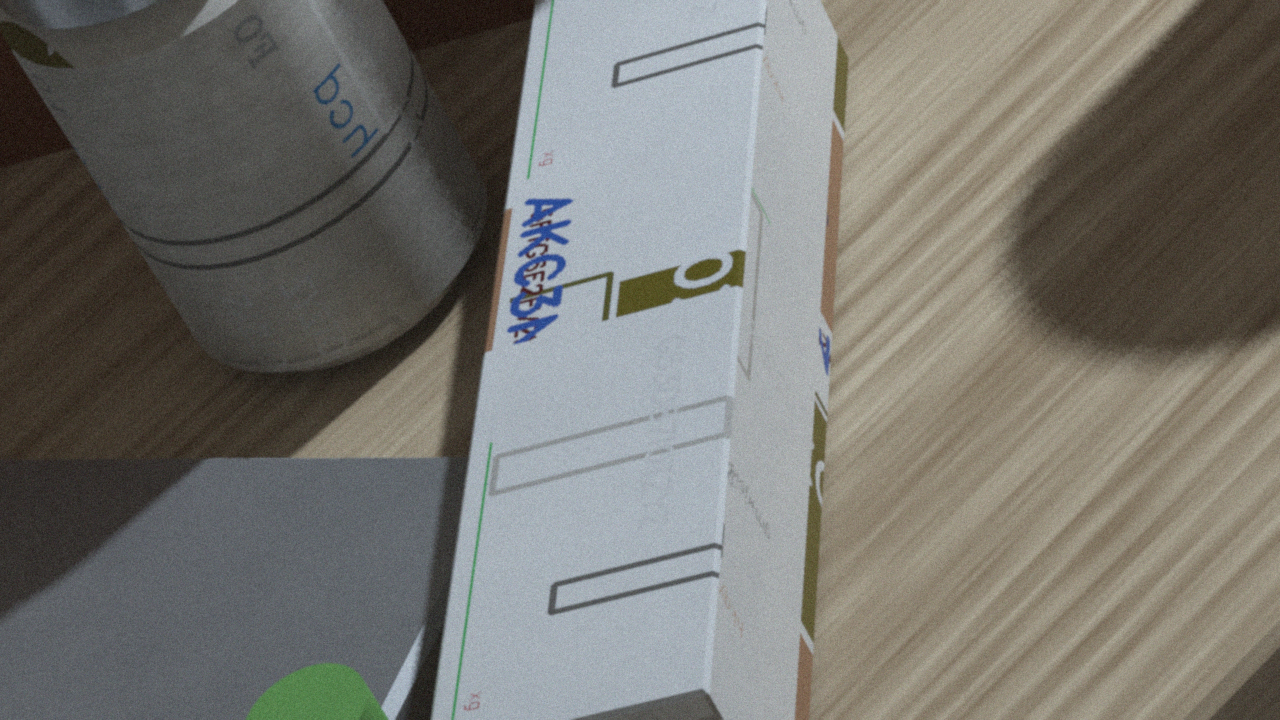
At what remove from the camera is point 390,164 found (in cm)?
79.3

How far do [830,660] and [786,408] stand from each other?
0.045 meters

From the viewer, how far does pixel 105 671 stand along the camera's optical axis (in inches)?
29.85

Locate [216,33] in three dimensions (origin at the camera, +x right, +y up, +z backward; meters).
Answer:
(-0.072, 0.056, -0.762)

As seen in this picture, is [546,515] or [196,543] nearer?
[546,515]

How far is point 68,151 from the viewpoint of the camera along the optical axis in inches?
35.58

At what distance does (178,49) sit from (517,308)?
0.251ft

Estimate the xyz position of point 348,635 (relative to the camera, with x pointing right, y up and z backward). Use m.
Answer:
(-0.048, -0.046, -0.739)

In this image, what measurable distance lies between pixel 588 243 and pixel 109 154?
0.307ft

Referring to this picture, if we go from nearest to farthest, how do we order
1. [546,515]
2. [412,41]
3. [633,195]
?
[546,515]
[633,195]
[412,41]

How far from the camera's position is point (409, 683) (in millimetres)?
727

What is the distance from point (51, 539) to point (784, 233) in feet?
0.476

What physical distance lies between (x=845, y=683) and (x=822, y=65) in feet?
0.471

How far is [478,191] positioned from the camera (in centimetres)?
81.9

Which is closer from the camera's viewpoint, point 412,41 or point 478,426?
point 478,426

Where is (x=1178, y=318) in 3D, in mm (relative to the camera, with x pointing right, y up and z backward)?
(89, 7, -732)

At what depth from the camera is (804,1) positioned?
80.0 cm

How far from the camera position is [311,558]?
0.758m

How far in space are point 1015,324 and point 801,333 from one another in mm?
36

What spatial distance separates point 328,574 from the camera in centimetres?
75.3

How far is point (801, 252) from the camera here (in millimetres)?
758

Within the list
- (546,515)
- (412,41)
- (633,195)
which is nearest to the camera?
(546,515)
